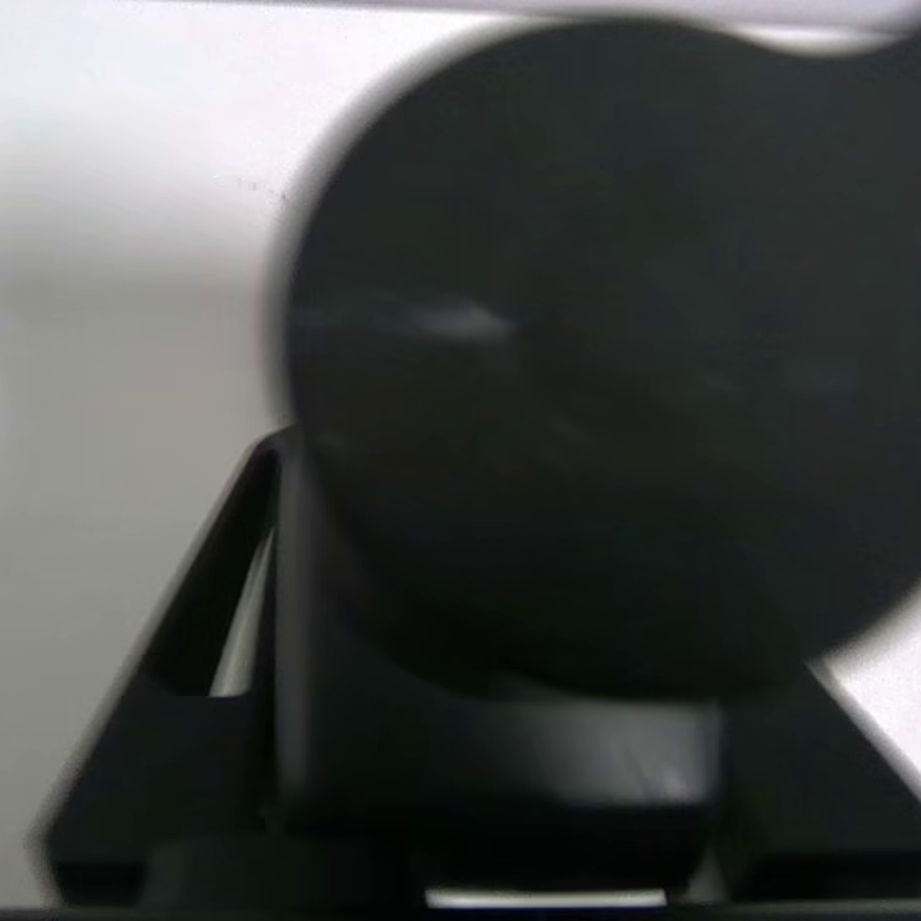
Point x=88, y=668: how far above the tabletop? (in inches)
It's 0.0 inches up.
